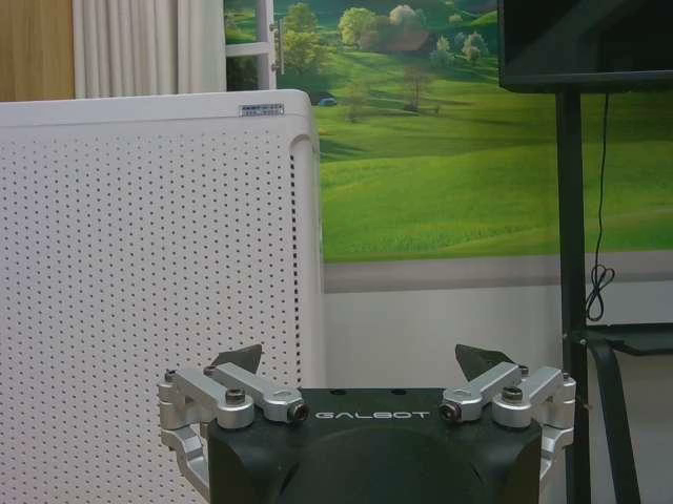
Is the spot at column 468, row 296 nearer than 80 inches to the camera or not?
Yes
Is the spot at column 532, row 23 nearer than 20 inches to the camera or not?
No
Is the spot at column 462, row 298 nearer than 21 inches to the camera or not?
No
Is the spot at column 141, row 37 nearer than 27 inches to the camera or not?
No
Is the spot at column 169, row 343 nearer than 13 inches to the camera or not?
No
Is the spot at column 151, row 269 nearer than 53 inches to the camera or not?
Yes
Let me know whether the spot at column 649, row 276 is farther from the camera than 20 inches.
Yes
